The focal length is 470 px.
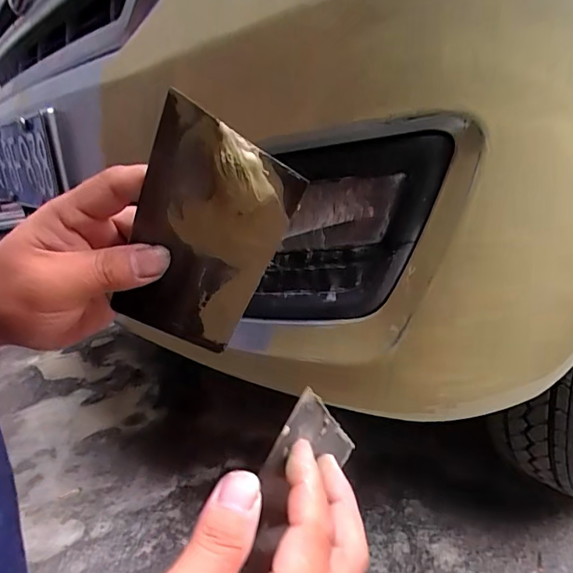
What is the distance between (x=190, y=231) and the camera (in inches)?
9.75

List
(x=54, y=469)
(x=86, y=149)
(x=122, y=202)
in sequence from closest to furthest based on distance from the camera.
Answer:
(x=122, y=202), (x=86, y=149), (x=54, y=469)

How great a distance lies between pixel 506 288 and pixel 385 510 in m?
0.55

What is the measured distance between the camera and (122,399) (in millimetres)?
1254

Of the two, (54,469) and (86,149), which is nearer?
(86,149)

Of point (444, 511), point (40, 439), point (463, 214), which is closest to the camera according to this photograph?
point (463, 214)

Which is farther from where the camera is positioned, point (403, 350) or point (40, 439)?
point (40, 439)

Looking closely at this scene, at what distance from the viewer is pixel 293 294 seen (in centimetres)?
48.5

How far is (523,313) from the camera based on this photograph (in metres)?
0.41

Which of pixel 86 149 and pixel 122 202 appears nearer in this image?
pixel 122 202

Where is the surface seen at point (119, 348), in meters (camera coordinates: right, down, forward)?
(-0.548, 0.203, 1.551)

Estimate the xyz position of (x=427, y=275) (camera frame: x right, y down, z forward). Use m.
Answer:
(0.119, -0.010, 0.402)

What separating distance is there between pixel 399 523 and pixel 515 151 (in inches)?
24.96

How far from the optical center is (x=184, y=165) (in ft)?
0.74

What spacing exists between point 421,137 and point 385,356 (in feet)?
0.64

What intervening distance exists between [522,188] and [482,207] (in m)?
0.03

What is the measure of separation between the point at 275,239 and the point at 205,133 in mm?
63

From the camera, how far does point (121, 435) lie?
1.11m

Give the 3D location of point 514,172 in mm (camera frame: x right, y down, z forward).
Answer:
(175, -88, 365)

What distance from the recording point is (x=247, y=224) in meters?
0.24

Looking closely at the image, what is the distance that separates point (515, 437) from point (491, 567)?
198 mm

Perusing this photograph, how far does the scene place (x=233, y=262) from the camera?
258 mm

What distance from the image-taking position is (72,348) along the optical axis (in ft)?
5.20
